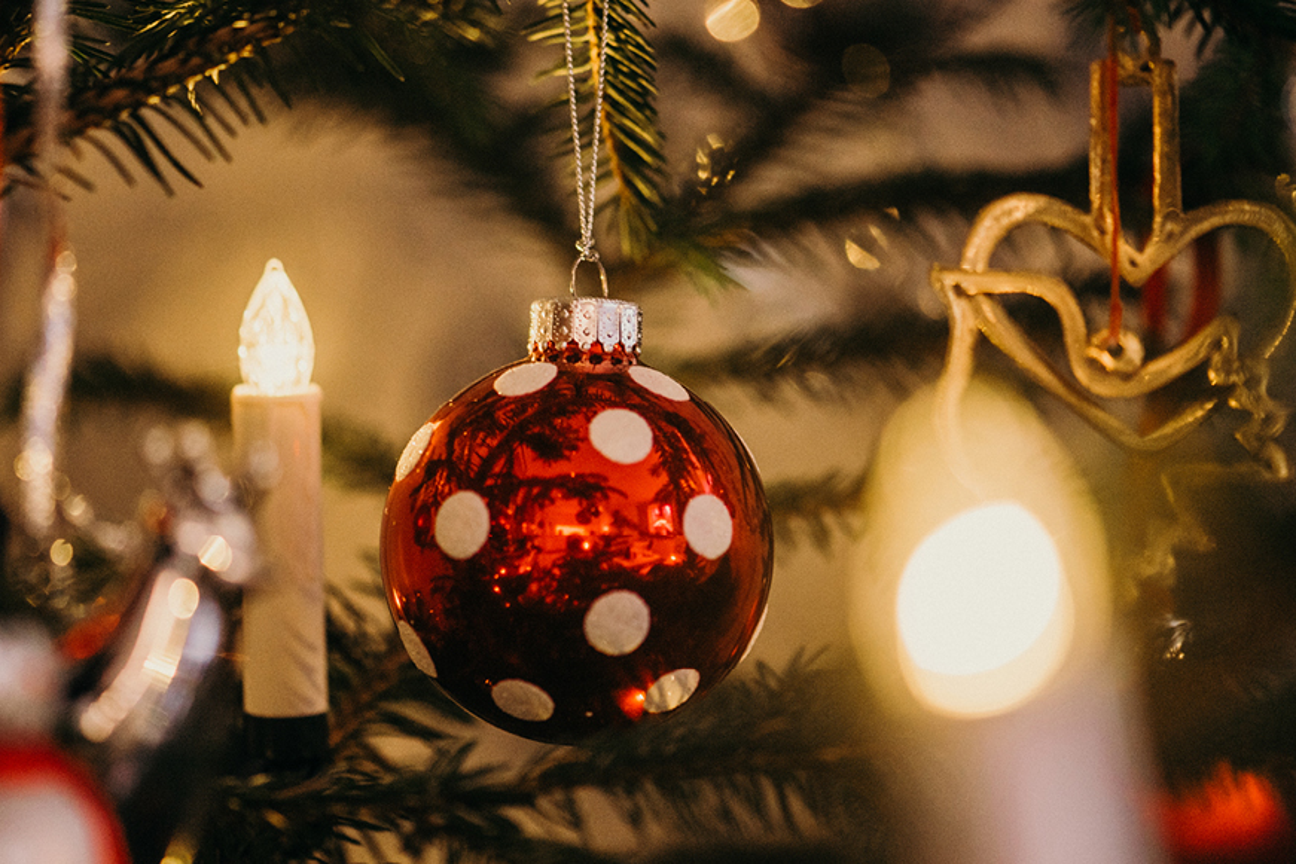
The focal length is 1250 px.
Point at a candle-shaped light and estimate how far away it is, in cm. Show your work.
Pixel: (280, 527)
Edges: (276, 263), (289, 763)
Size in the image = √((289 − 276)² + (763 − 263)²) = 500 px
True size ≈ 8.8 cm
Distance = focal length × true size ÷ size in the image = 1250 × 8.8 ÷ 500 = 22.0 cm
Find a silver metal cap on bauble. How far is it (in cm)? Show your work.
Pixel: (585, 324)
Edges: (531, 324), (642, 324)
Size in the image = 642 − 531 = 111 px
True size ≈ 1.9 cm
Distance = focal length × true size ÷ size in the image = 1250 × 1.9 ÷ 111 = 21.4 cm
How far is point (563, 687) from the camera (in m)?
0.199
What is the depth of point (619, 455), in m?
0.194
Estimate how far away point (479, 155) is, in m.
0.321
